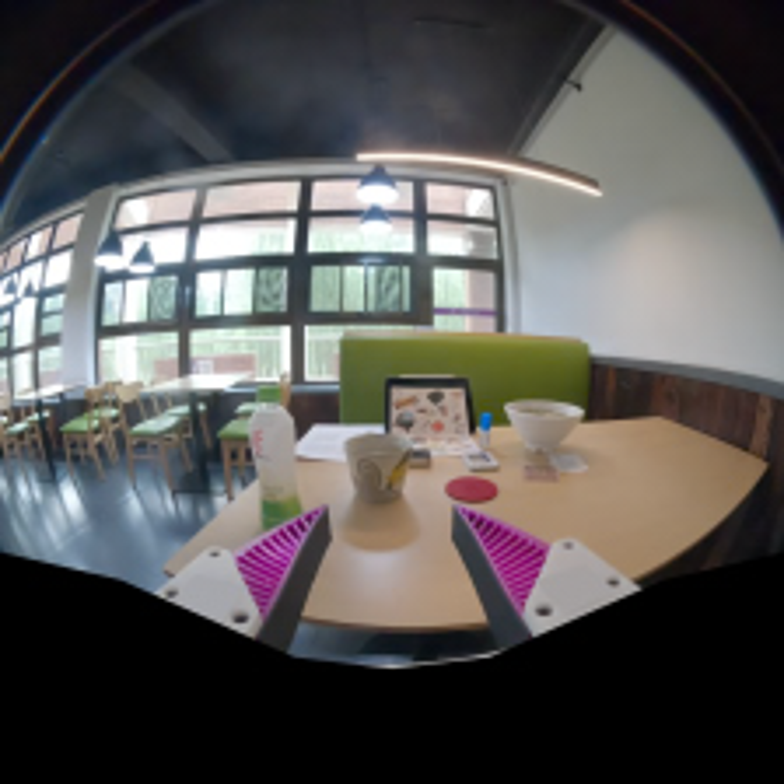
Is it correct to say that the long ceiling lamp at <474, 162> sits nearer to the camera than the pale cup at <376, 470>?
no
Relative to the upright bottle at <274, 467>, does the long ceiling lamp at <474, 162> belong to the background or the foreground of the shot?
the background
